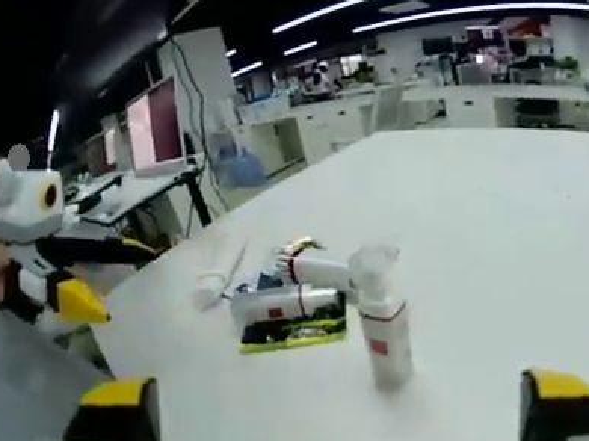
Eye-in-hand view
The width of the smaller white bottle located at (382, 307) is 3.1 centimeters.
